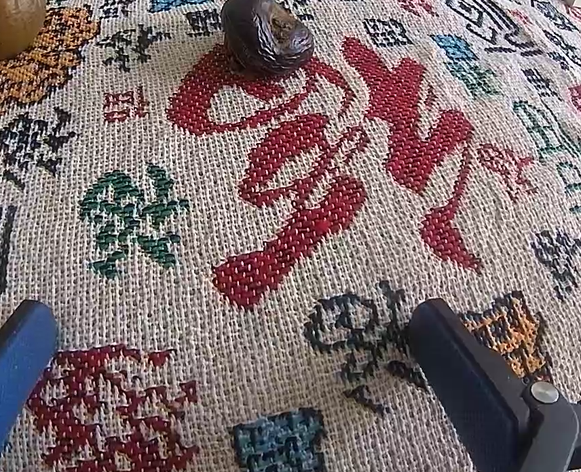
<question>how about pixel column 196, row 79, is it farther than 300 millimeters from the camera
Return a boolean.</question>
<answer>False</answer>
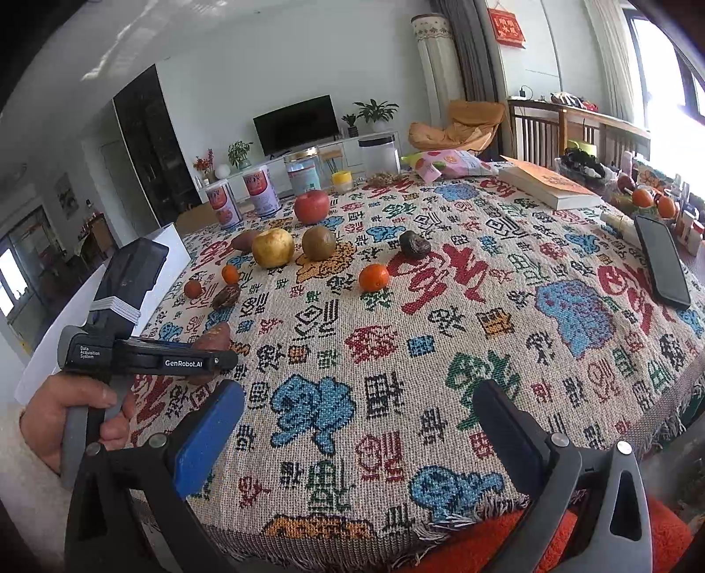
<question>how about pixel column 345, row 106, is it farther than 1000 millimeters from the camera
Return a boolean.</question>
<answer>True</answer>
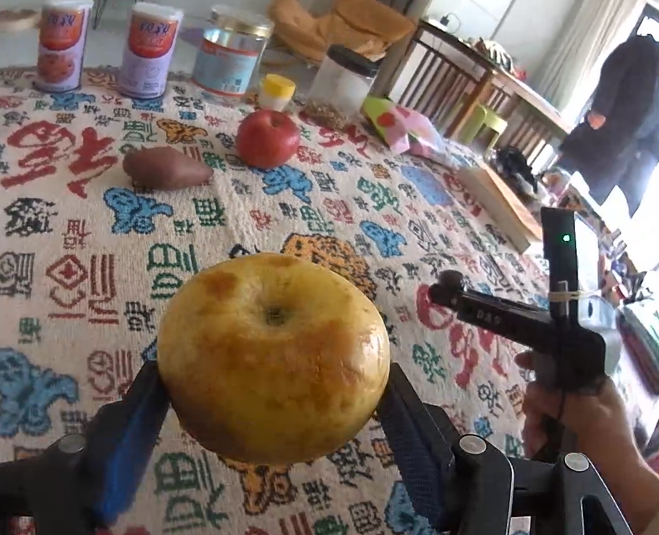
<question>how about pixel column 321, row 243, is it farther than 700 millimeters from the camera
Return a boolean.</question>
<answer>False</answer>
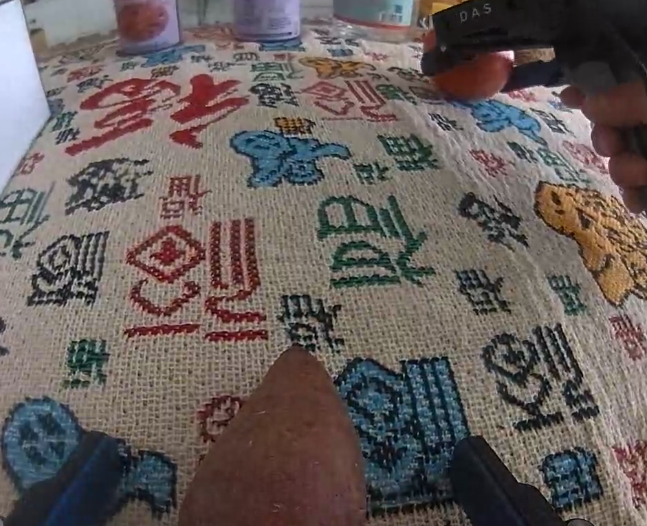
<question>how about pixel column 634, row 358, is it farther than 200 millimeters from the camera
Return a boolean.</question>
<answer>False</answer>
